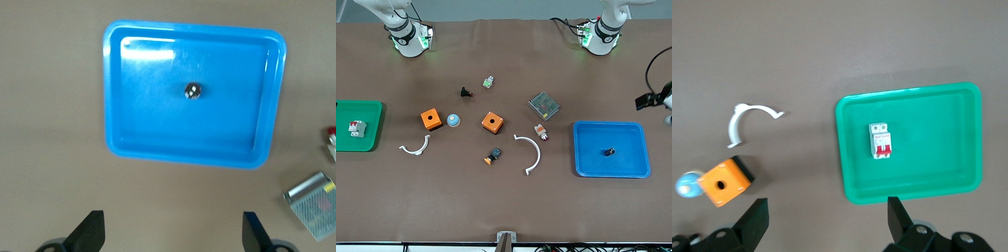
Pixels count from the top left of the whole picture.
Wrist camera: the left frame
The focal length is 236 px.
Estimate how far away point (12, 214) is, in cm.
58.2
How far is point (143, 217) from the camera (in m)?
0.563
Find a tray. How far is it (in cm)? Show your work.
Position in the image: (114, 109)
Opposite edges: (104, 88), (278, 100)
Size in pixels = √((278 − 104)² + (100 − 88)²) = 174 px
Real size ≈ 33.2 cm
Depth = focal length × real size / size in pixels = 236 × 33.2 / 174 = 45.0 cm
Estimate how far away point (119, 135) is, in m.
0.500
